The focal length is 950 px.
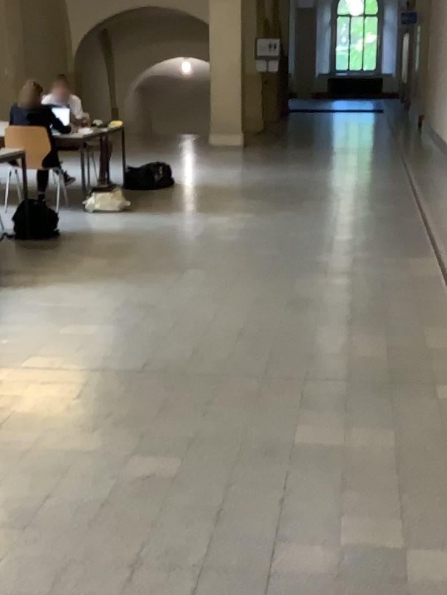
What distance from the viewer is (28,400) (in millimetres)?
4278

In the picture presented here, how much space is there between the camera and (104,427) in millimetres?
3962

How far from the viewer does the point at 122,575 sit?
279 cm

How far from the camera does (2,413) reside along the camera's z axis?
4.11m

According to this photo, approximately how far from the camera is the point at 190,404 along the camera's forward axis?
423 centimetres

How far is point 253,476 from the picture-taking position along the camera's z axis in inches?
137

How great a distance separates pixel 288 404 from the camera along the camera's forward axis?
4.21 m

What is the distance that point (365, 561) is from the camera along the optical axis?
285cm

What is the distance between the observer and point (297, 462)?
11.8ft
